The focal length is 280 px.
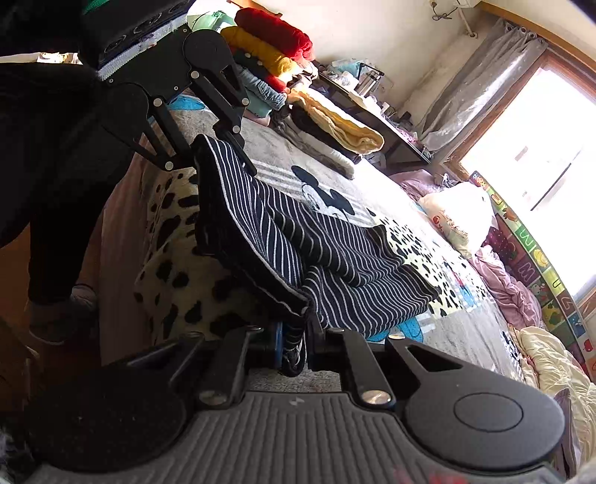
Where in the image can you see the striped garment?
(335, 253)

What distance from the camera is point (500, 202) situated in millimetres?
1468

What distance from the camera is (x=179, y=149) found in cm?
20.0

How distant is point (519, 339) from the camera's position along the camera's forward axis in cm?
89.1

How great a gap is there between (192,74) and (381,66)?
2.228 m

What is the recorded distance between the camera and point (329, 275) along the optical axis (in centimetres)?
30.8

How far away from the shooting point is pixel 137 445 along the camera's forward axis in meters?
0.035

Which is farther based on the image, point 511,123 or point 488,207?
point 511,123

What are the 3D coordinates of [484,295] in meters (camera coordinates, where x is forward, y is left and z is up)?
(0.972, -0.810, -0.186)

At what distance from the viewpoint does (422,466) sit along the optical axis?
0.108ft

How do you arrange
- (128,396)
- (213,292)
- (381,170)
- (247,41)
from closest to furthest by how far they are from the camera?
(128,396) < (213,292) < (247,41) < (381,170)

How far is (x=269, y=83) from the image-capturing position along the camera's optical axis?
21.45 inches

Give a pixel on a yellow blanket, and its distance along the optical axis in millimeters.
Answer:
(335,127), 635 millimeters

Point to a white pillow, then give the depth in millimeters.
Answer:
(458, 216), 1154 millimeters

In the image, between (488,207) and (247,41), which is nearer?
(247,41)

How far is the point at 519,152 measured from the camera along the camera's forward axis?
143.1cm

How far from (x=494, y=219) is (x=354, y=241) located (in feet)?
5.118

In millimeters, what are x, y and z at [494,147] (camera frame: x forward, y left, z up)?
(1580, -1501, 781)

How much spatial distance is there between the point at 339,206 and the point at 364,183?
0.338m

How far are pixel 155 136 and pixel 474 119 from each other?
2.252 m
